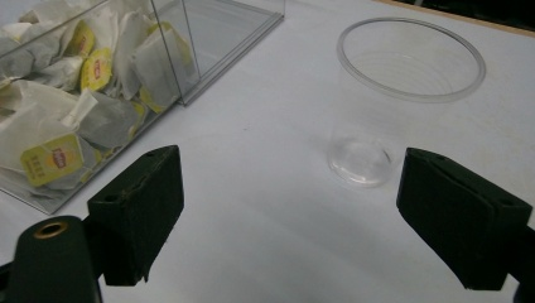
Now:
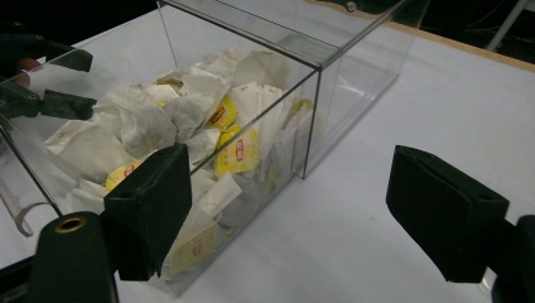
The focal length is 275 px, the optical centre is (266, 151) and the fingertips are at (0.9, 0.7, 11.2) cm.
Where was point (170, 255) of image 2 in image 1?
[21, 159]
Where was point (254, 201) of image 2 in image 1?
[126, 121]
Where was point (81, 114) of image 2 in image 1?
out of view
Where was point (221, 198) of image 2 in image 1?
[78, 110]
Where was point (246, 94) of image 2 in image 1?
[101, 19]
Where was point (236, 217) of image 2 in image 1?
[107, 136]
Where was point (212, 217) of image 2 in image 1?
[71, 129]
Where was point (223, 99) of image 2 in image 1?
[80, 26]
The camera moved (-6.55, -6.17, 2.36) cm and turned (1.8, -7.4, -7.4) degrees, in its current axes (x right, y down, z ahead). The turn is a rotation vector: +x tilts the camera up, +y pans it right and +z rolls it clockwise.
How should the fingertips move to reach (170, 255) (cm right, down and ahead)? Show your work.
In image 1: (21, 159)
Lens distortion: small
Without the rotation = (21, 159) rotated by (-1.8, 7.4, 7.4) degrees = (79, 140)
Parallax in y = 140 - 255 = -115 px
Pixels from centre = 140 - 151 = -11 px
Depth = (focal length * move down - pixels from centre * move ahead) / parallax = (275 * (-6.17) - (-11) * 2.36) / (-115) = (-1696.75 - (-25.96)) / (-115) = -1670.79 / (-115) = 14.5 cm
Right of the camera = (x - centre x) * depth / focal length = (170 - 266) * 14.5 / 275 = -5.1 cm
Down from the camera = (y - centre y) * depth / focal length = (255 - 151) * 14.5 / 275 = 5.5 cm
Offset = (right, down, depth) - fingertips = (-5.1, 5.5, 14.5) - (0.9, 0.7, 11.2) = (-6.0, 4.8, 3.3) cm
Would the fingertips close on that exact spot? no
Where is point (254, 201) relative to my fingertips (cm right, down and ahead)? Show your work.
In image 1: (126, 121)
Lens distortion: small
Without the rotation = (126, 121) rotated by (-1.8, 7.4, 7.4) degrees = (173, 117)
Parallax in y = 117 - 201 = -84 px
Pixels from centre = 117 - 151 = -34 px
Depth = (focal length * move down - pixels from centre * move ahead) / parallax = (275 * (-6.17) - (-34) * 2.36) / (-84) = (-1696.75 - (-80.24)) / (-84) = -1616.51 / (-84) = 19.2 cm
Right of the camera = (x - centre x) * depth / focal length = (254 - 266) * 19.2 / 275 = -0.8 cm
Down from the camera = (y - centre y) * depth / focal length = (201 - 151) * 19.2 / 275 = 3.5 cm
Offset = (right, down, depth) - fingertips = (-0.8, 3.5, 19.2) - (0.9, 0.7, 11.2) = (-1.7, 2.8, 8.0) cm
Would the fingertips close on that exact spot? no
